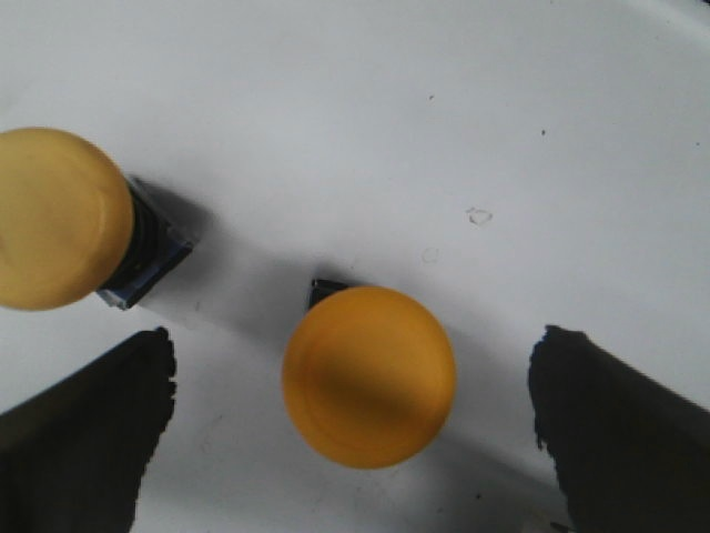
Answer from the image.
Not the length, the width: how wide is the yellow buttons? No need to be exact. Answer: The yellow buttons: about 4 cm.
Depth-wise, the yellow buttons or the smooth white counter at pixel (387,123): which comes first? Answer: Should be the yellow buttons.
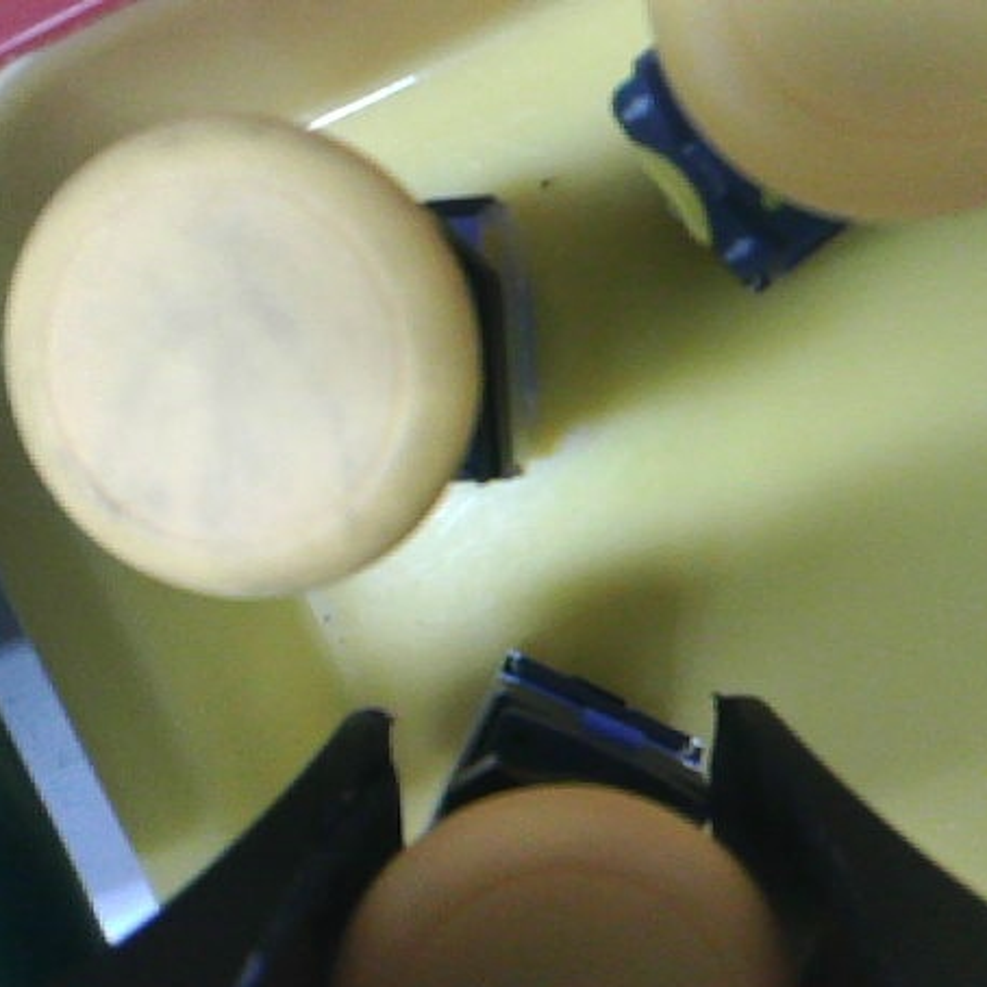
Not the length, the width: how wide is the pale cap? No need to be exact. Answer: The pale cap: about 4 cm.
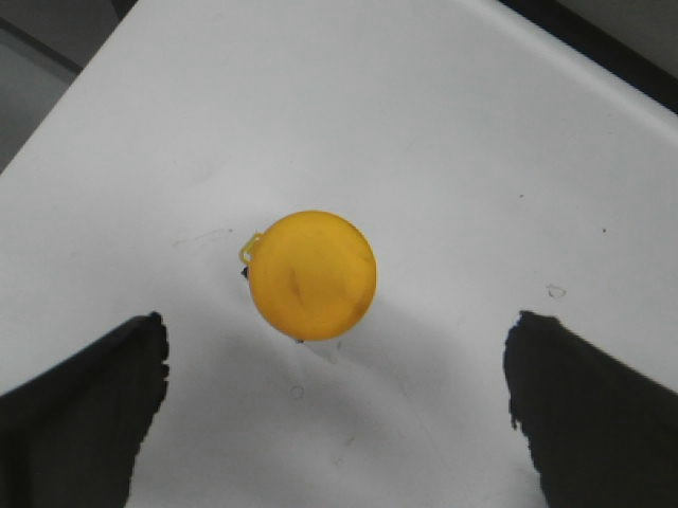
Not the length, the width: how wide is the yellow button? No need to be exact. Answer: The yellow button: about 4 cm.
